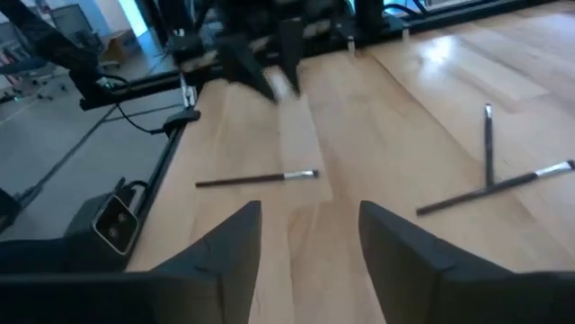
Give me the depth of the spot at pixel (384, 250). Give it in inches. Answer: about 3.3 in
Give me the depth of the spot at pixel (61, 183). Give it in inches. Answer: about 82.7 in
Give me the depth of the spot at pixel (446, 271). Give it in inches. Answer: about 2.4 in
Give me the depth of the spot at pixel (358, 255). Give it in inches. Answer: about 8.7 in
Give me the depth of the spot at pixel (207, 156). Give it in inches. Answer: about 14.9 in
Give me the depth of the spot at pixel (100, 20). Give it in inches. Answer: about 169.7 in
